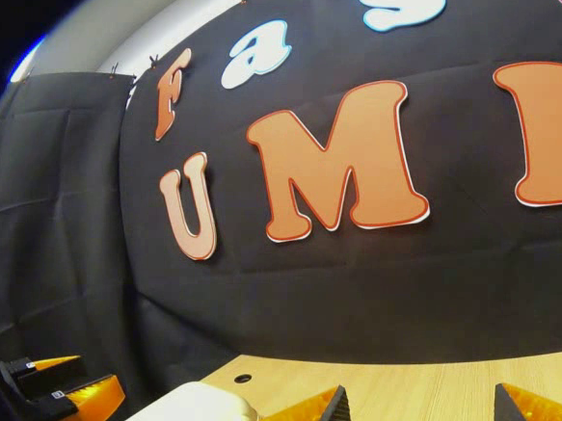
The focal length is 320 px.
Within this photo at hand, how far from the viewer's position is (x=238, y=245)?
773 mm

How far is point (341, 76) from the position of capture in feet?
1.801

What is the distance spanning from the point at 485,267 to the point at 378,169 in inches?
11.13

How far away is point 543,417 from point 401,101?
53.9 centimetres

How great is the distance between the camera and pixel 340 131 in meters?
0.558

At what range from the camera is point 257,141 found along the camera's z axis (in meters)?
0.674

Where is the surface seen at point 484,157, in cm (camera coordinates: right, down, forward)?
(31.8, -11.1, 42.0)

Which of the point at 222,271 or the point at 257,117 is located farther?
the point at 222,271

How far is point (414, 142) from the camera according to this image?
0.485 metres

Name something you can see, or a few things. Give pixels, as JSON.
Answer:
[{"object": "suitcase", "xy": [179, 414]}]

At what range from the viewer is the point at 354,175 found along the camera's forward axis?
55.9 centimetres

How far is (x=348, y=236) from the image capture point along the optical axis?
0.594m

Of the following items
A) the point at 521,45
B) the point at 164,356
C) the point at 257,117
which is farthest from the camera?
the point at 164,356

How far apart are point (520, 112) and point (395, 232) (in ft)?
1.095

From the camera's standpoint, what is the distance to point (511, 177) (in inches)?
15.70

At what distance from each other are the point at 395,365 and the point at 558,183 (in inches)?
22.52

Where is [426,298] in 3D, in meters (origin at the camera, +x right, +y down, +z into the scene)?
(0.274, 0.193, 0.525)

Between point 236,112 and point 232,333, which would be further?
point 232,333
